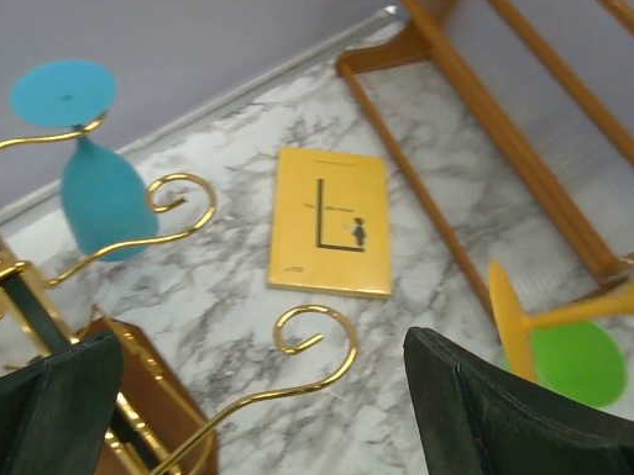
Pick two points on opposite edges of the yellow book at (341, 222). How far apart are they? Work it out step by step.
True size ≈ 15.0 cm
Opposite edges: (273, 217), (389, 227)
Apparent size = √((389 − 273)² + (227 − 217)²) = 116 px
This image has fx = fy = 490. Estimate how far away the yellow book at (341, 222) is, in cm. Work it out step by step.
Distance = focal length × true size / apparent size = 490 × 15.0 / 116 = 63.4 cm
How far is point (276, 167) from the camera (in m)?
0.671
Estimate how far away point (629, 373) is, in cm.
57.9
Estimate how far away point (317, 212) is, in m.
0.623
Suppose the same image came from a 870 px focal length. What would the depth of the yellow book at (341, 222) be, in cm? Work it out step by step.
Distance = focal length × true size / apparent size = 870 × 15.0 / 116 = 112.5 cm
